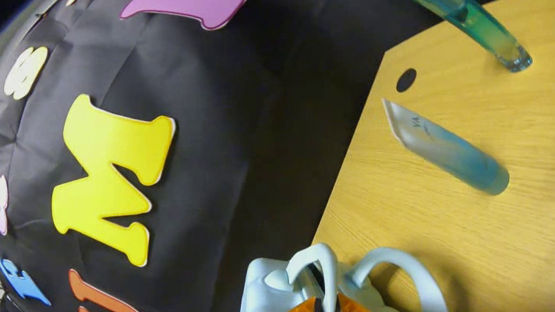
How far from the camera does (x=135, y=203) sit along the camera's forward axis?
0.435 meters

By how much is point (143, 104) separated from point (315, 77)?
353mm

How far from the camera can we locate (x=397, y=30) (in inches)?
18.78

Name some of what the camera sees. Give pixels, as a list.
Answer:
- white tube [447, 146]

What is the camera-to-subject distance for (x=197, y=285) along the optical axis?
44.4 cm

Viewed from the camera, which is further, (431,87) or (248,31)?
(248,31)

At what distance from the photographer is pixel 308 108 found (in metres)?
0.475

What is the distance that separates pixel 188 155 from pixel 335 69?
1.142 ft

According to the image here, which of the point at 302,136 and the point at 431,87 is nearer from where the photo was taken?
the point at 431,87

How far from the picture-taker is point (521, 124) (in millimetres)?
146

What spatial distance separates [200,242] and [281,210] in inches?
7.11

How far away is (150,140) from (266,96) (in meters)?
0.244

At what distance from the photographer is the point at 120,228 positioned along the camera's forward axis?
1.421 ft

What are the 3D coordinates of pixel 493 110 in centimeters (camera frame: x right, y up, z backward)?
(22.6, 6.9, -18.9)

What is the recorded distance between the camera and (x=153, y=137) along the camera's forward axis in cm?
44.1

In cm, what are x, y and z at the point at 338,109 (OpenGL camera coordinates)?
(12.0, 10.9, -48.3)

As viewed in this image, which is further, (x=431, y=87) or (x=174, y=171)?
(x=174, y=171)

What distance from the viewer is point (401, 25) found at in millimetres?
474
